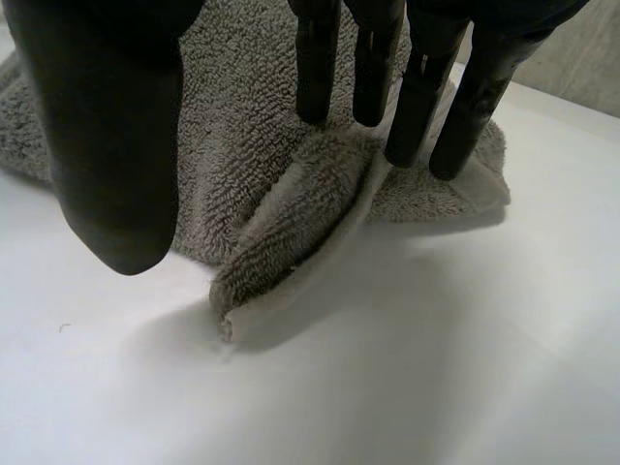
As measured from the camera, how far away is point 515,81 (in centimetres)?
62.1

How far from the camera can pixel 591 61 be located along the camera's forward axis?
544 millimetres

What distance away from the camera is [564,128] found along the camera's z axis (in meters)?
0.46

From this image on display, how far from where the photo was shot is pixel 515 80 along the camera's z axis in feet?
2.04

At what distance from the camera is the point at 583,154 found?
1.318ft

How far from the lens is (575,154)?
0.40 m

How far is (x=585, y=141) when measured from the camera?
433mm

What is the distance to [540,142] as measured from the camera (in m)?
0.41
